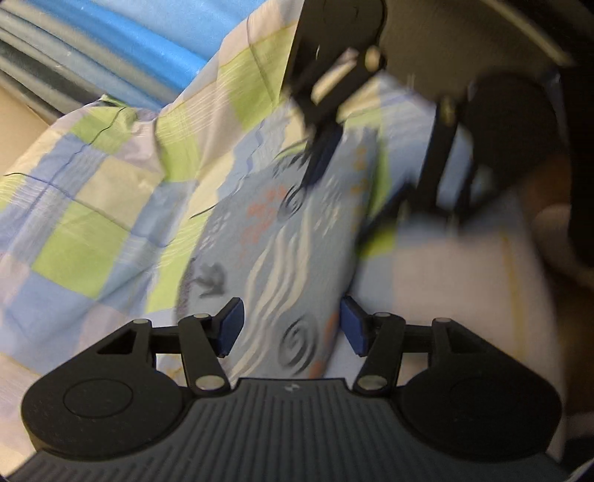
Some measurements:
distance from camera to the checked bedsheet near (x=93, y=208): 45.7 centimetres.
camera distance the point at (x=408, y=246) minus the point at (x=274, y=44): -22.6 centimetres.
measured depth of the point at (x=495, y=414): 3.8 centimetres.
